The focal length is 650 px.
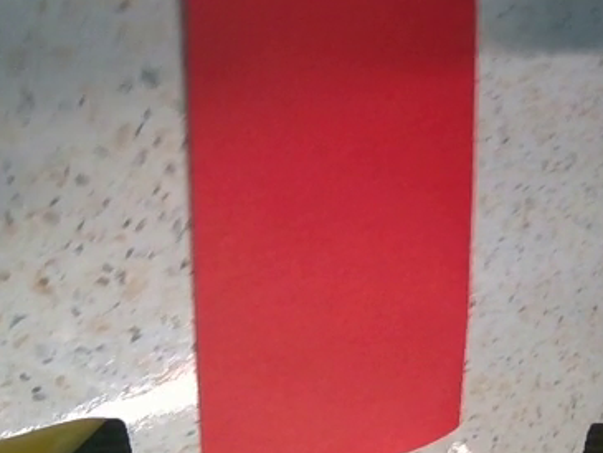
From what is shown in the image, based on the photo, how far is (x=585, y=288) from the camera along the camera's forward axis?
10.60 inches

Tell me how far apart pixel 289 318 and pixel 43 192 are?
7.5 centimetres

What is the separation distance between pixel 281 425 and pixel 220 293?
4.8 cm

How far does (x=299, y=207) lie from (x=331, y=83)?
0.115ft

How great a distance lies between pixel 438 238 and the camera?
0.212 meters

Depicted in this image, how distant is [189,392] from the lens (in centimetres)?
17.0

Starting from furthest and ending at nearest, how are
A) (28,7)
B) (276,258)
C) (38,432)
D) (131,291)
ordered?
(276,258) → (131,291) → (28,7) → (38,432)

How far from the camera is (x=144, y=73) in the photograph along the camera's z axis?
14.8cm

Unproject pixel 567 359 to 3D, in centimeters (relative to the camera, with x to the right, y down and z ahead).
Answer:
(11.5, 5.8, 27.1)

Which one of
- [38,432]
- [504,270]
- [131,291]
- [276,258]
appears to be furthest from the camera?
[504,270]

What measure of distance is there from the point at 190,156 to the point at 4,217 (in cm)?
4.3

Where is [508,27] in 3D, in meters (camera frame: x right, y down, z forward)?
(0.070, -0.068, 0.212)

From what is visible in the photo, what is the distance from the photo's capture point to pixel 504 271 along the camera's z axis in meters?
0.235

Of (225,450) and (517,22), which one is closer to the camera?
(225,450)

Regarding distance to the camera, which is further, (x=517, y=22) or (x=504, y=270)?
(x=504, y=270)

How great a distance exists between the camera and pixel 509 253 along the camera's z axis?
0.235m

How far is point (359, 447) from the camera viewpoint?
0.685 feet

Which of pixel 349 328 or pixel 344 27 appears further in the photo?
pixel 349 328

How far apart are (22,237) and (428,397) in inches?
5.70

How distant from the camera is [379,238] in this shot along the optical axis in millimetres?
197

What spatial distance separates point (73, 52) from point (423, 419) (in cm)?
16.3

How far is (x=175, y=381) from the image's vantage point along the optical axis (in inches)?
6.58

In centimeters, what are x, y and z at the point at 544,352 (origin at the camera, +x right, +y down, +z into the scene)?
(10.0, 5.2, 26.0)
